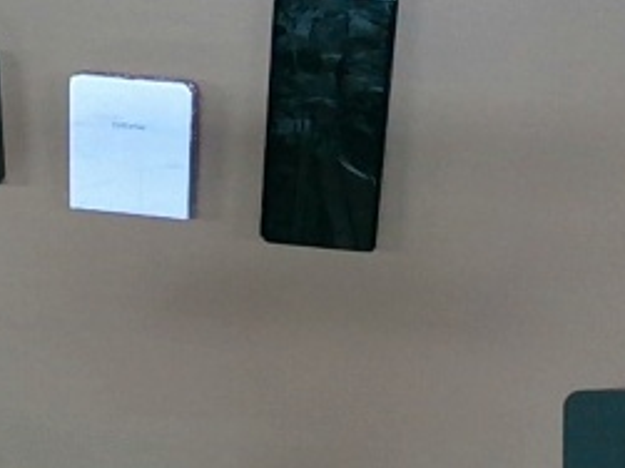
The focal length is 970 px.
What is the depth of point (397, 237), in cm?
60.4
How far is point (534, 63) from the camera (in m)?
0.568
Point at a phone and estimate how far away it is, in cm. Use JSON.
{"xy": [332, 65], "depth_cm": 56.7}
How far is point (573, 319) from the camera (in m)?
0.615
